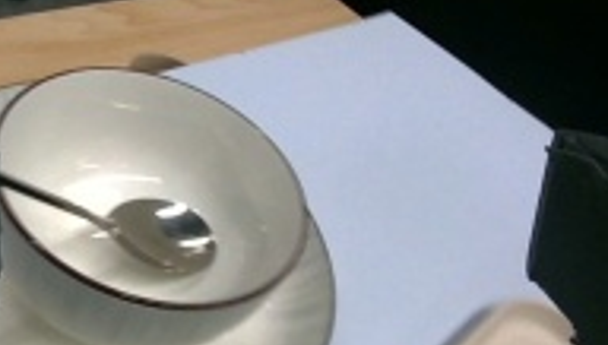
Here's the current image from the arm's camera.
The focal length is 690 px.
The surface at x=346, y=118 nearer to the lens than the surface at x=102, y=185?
no
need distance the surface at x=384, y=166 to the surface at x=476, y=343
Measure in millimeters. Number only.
130
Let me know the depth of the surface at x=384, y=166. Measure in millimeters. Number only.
436
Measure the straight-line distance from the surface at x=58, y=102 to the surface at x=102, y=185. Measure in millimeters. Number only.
38
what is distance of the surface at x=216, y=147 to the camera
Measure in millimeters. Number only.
282
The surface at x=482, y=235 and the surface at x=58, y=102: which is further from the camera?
surface at x=482, y=235
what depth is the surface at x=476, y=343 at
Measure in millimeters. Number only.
344
